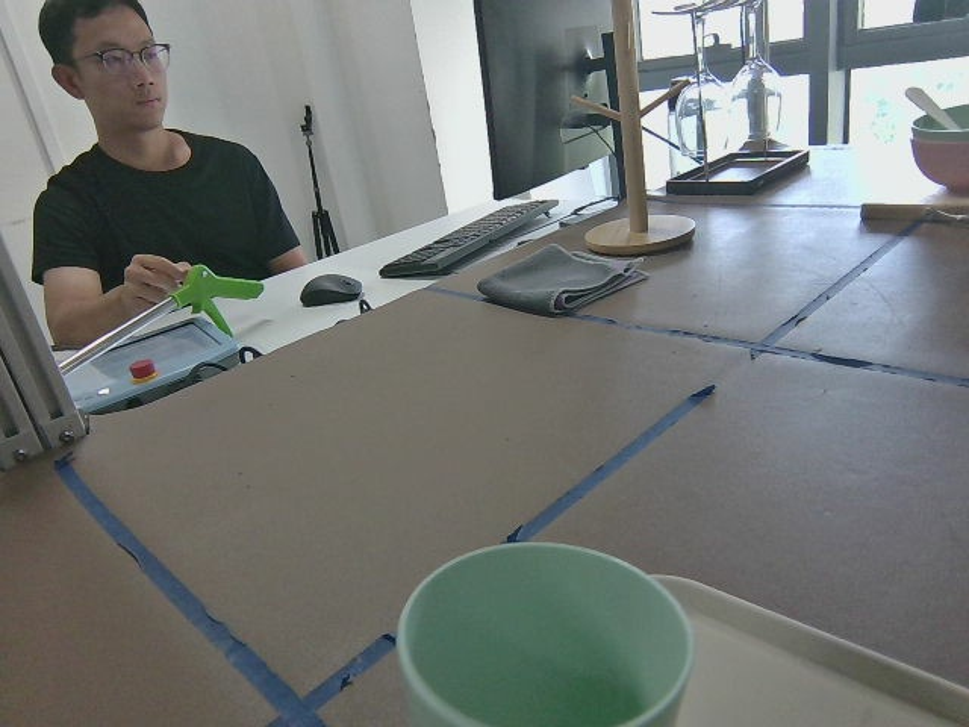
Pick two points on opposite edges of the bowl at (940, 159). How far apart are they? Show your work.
Physical span ≈ 4.6 cm
Opposite edges: (940, 141), (940, 184)
Span in pixels = 184 - 141 = 43 px
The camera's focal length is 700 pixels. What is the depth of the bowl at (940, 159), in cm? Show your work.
Distance = focal length × physical span / span in pixels = 700 × 4.6 / 43 = 74.9 cm
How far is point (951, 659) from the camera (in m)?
0.253
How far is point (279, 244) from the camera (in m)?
1.512
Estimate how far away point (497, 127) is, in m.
0.995
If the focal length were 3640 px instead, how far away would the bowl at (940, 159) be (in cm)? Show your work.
Distance = focal length × physical span / span in pixels = 3640 × 4.6 / 43 = 389.4 cm
